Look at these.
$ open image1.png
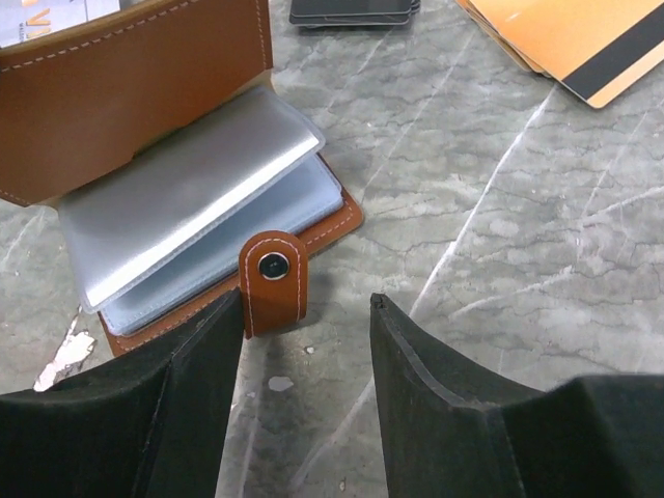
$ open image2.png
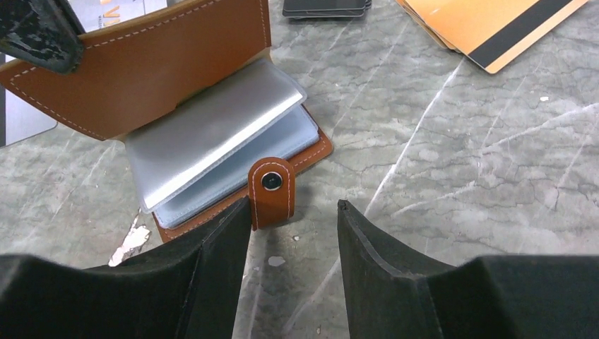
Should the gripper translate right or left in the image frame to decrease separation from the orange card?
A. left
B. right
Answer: B
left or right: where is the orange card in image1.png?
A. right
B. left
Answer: A
